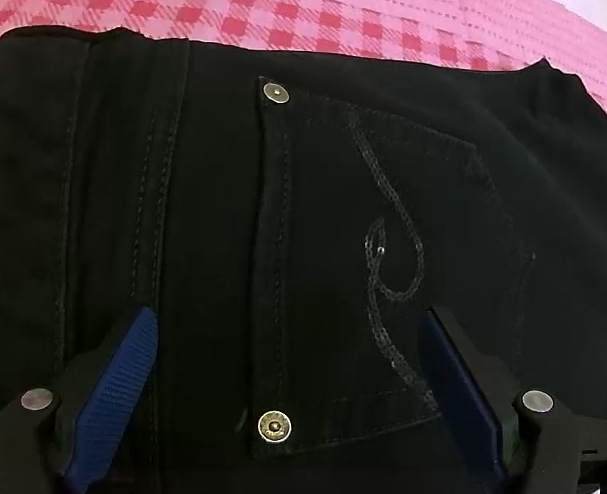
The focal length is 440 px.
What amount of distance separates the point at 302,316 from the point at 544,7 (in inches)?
14.91

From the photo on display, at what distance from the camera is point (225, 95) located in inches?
5.75

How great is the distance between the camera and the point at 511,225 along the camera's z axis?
0.179m

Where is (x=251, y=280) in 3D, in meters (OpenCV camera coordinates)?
(-0.016, 0.010, 0.134)

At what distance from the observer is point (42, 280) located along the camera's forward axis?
11.4cm

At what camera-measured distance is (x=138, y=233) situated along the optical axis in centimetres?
12.7

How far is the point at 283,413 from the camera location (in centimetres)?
12.6

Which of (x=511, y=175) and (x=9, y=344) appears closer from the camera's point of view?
(x=9, y=344)

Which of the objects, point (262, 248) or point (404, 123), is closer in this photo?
point (262, 248)

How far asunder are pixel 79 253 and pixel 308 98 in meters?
0.097

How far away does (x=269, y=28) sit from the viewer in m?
0.213

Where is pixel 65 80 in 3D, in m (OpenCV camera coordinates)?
(-0.081, -0.055, 0.127)

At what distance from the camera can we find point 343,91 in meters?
0.165

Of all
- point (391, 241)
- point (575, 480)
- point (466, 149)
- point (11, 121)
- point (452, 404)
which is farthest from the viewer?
point (466, 149)

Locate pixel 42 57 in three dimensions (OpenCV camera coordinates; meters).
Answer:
(-0.092, -0.064, 0.125)

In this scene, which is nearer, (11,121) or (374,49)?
(11,121)

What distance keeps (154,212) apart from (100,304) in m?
0.033

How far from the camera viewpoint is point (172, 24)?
0.198 m

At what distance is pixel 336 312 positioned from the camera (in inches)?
5.54

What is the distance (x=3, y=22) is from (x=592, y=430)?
0.926 feet

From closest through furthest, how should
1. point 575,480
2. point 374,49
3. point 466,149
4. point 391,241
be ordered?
point 575,480 < point 391,241 < point 466,149 < point 374,49

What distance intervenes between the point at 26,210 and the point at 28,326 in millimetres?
36

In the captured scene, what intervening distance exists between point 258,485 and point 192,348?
1.83 inches
